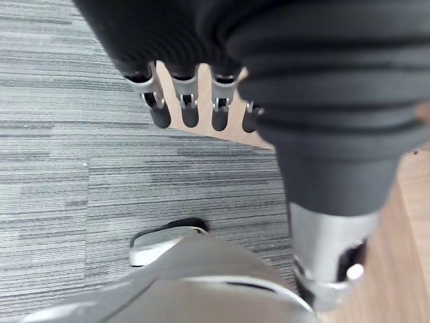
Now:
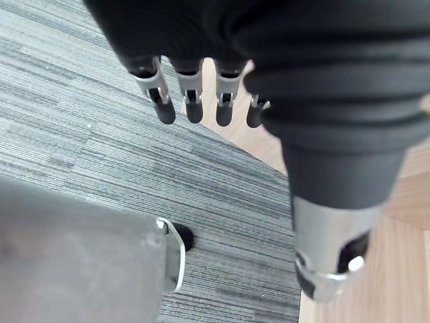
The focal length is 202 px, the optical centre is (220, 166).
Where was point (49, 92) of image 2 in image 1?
[38, 147]
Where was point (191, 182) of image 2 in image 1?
[187, 180]
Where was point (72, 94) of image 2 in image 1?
[57, 142]
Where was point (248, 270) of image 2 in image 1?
[256, 231]
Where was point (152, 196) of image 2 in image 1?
[160, 202]
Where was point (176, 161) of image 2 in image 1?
[168, 167]
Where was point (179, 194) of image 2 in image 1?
[181, 193]
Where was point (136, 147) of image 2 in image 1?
[130, 167]
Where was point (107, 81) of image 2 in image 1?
[82, 118]
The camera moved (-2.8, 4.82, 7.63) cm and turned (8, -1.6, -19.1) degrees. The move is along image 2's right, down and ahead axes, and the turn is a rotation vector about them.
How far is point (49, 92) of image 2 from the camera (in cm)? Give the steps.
Same point in image 1: (38, 147)
Lens distortion: small
Corrected for the turn = (38, 147) rotated by (-8, 1.6, 19.1) degrees = (63, 120)
Disparity in y = 120 - 92 = 28 px
Pixels from centre = 120 - 166 = -46 px
Depth = (focal length * move down - pixels from centre * move ahead) / disparity = (202 * 4.82 - (-46) * 7.63) / 28 = (973.64 - (-350.98)) / 28 = 1324.62 / 28 = 47.3 cm
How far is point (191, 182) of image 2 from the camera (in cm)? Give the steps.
Same point in image 1: (187, 180)
Lens distortion: small
Corrected for the turn = (187, 180) rotated by (-8, 1.6, 19.1) degrees = (185, 197)
Disparity in y = 197 - 182 = 15 px
Pixels from centre = 197 - 166 = 31 px
Depth = (focal length * move down - pixels from centre * move ahead) / disparity = (202 * 4.82 - 31 * 7.63) / 15 = (973.64 - 236.53) / 15 = 737.11 / 15 = 49.1 cm
